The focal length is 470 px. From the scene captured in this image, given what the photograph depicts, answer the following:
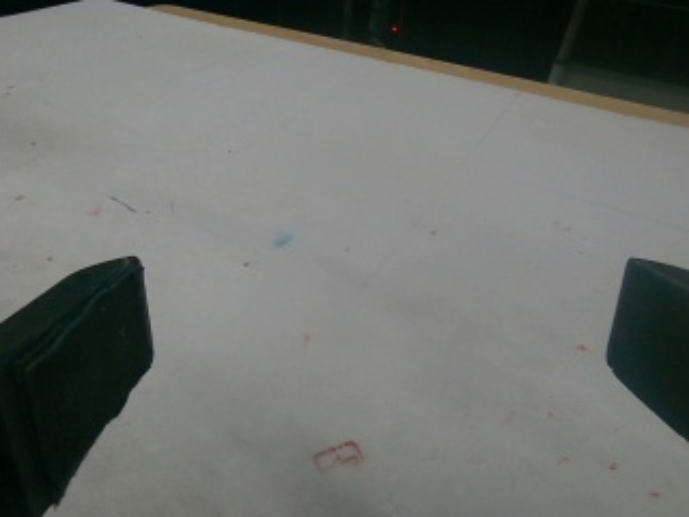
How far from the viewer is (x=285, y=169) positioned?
0.267 m

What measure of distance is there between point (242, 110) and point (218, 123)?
0.085 feet

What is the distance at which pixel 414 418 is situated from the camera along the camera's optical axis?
0.486 ft

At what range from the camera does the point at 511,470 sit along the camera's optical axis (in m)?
0.137

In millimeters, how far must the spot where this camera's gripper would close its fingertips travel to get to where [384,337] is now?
66

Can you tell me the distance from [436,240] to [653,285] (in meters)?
0.144

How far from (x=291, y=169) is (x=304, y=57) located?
20.8cm

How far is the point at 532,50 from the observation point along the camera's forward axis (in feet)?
4.933

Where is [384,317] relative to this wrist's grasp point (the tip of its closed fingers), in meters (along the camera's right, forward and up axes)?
(0.008, 0.069, -0.016)

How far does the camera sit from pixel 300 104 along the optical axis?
341 mm

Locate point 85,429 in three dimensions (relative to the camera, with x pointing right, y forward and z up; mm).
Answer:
(-37, 65, -24)

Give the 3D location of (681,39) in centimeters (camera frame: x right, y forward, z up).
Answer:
(92.2, 128.3, 59.9)

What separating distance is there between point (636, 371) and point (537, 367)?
3.44 inches

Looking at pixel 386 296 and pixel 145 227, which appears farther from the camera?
pixel 145 227

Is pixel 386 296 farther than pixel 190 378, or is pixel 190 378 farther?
pixel 386 296

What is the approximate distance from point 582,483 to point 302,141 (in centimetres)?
23.3

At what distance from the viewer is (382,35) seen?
185.4 cm

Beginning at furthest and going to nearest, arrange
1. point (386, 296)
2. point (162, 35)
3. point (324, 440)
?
point (162, 35), point (386, 296), point (324, 440)

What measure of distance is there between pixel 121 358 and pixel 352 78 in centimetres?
35.9

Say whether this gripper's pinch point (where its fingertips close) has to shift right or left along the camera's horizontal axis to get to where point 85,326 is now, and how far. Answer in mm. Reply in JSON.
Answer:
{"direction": "left", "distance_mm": 44}

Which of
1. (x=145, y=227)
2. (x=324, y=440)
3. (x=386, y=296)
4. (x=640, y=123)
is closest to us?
(x=324, y=440)

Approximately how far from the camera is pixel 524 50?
1524 millimetres

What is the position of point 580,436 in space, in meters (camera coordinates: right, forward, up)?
(0.074, 0.146, -0.056)

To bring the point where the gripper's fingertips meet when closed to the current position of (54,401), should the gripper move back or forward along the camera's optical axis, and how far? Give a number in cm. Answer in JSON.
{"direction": "back", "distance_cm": 5.3}

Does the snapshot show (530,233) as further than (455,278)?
Yes

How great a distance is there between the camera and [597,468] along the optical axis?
138 millimetres

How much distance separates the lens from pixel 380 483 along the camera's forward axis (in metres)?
0.132
